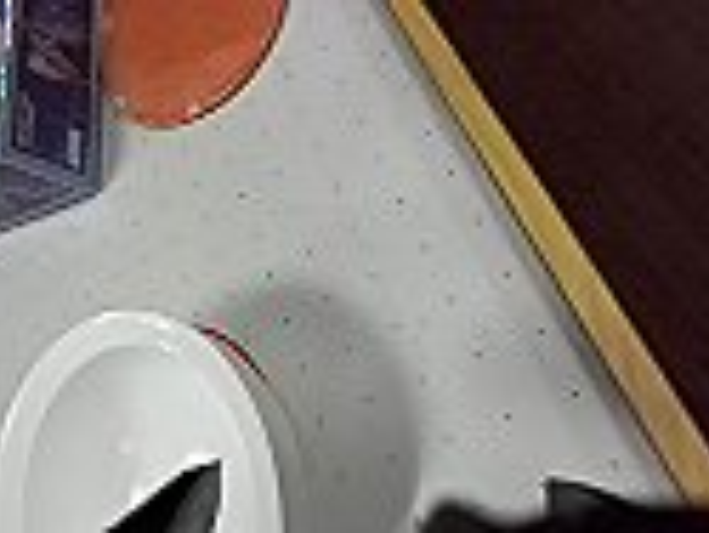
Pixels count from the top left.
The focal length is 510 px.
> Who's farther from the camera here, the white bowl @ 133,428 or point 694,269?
Point 694,269
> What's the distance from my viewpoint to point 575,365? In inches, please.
About 7.8 inches
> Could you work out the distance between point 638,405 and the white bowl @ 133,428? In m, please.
About 0.220 meters
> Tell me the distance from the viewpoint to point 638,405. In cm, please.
About 17.7 centimeters
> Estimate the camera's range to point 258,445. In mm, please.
About 166 millimeters
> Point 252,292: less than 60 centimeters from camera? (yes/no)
Yes
